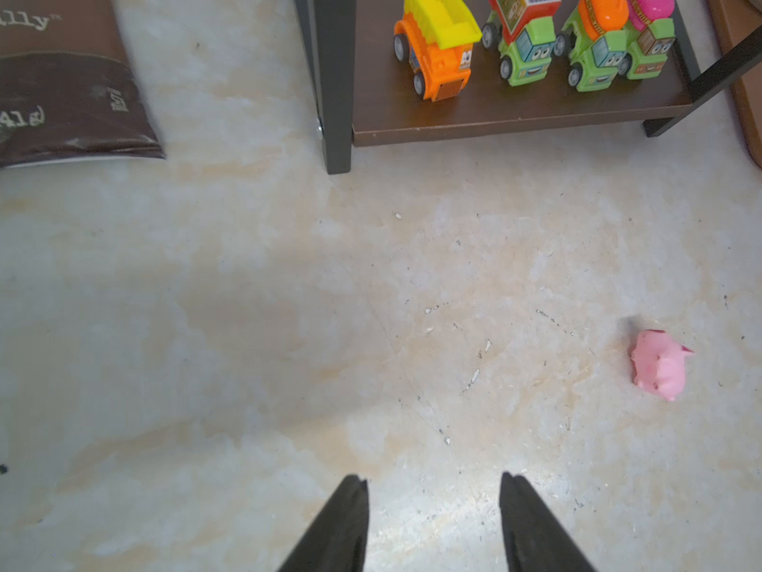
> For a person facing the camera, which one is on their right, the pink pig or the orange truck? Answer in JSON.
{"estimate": "the orange truck"}
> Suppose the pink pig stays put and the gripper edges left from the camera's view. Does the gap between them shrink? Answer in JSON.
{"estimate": "no"}
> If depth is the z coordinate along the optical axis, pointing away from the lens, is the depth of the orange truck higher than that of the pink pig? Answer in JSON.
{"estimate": "no"}
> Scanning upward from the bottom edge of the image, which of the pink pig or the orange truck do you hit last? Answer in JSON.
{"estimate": "the orange truck"}
